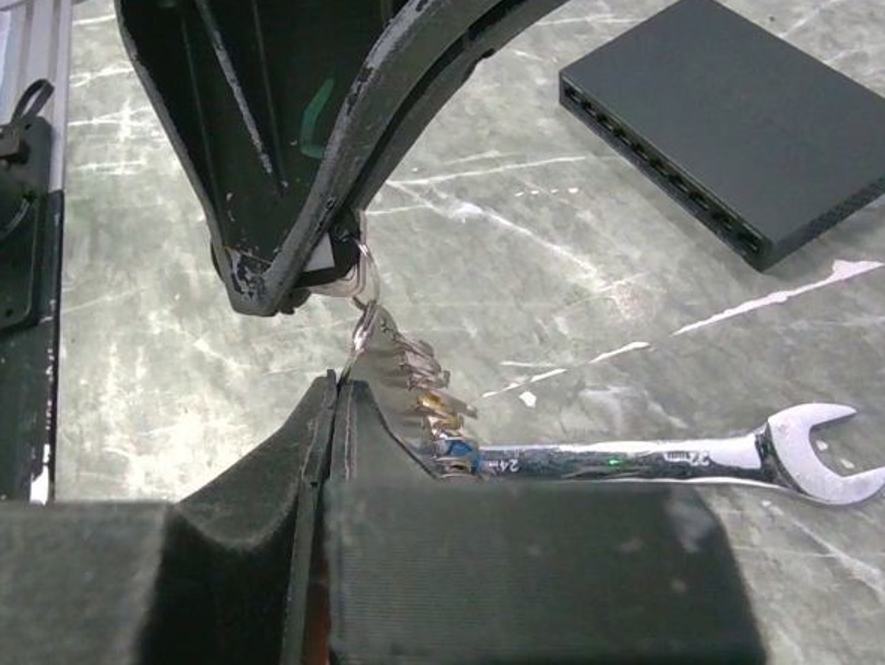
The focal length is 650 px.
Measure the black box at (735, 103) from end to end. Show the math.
Actual span ≈ 15.8 cm
Edges: (641, 23), (858, 208)
Span in pixels = √((858 − 641)² + (208 − 23)²) = 285 px
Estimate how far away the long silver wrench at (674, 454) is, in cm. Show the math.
Actual span ≈ 13.6 cm
Edges: (480, 454), (816, 454)
Span in pixels = 816 − 480 = 336 px
Distance from the camera = focal length × actual span ÷ span in pixels = 650 × 13.6 ÷ 336 = 26.3 cm
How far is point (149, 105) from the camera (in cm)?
50.2
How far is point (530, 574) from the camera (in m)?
0.032
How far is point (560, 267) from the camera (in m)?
0.343
